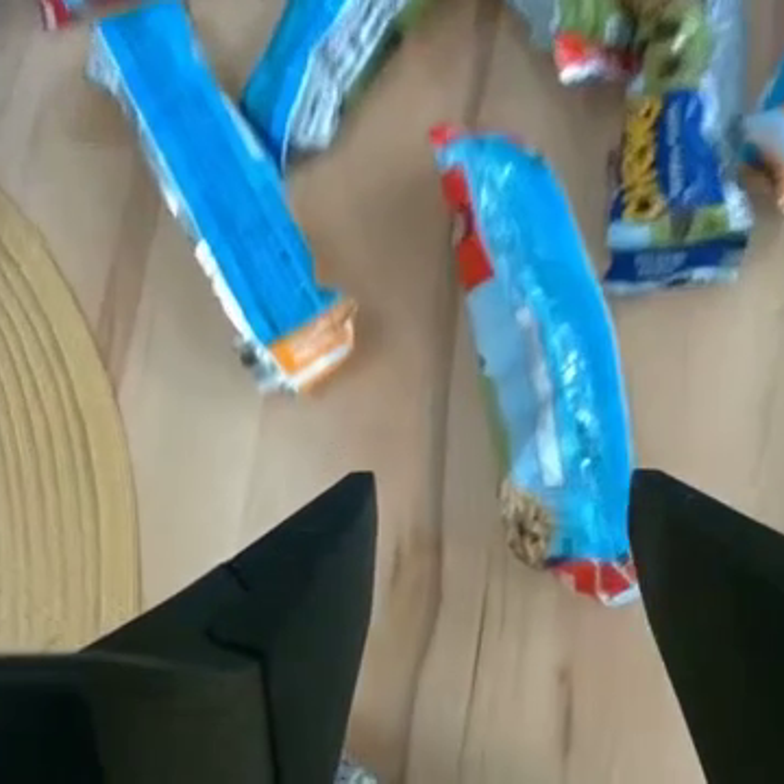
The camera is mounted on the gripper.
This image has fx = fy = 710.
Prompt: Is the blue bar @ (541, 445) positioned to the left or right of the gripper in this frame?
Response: Right.

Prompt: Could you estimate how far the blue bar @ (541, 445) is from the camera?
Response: 6.7in.

